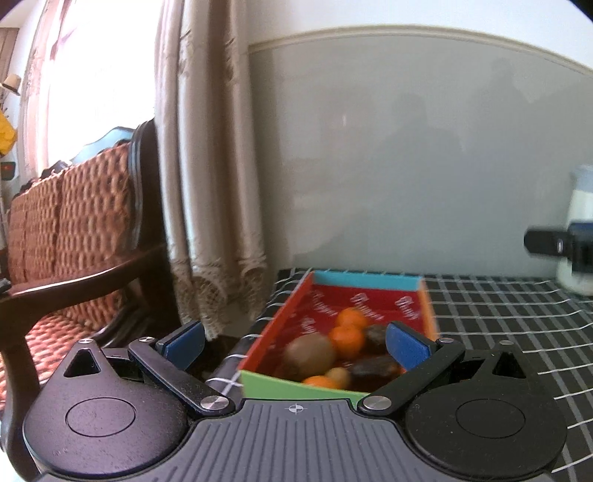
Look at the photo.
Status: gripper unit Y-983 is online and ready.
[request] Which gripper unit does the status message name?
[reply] Y-983
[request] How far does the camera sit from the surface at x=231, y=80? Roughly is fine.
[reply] 49 cm.
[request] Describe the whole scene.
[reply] A dark gripper with blue pads reaches toward a table covered with a black and white checked cloth, where a colourful open box holds orange and brown rounded items. To the left is a wooden seat with tufted brown upholstery beside a bright window with long curtains. A grey wall panel stands behind the table, and part of a white object with a dark piece in front of it shows at the right edge.
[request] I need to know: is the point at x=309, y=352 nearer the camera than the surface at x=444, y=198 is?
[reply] Yep
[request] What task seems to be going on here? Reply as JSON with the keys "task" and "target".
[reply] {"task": "probably picking up or placing items with a gripper", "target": "the open box of orange and brown rounded items"}
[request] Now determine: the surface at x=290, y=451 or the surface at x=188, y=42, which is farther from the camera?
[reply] The surface at x=188, y=42 is further.
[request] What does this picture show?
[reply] A gripper faces an open box of orange and brown rounded items on a checked tablecloth in a furnished room.
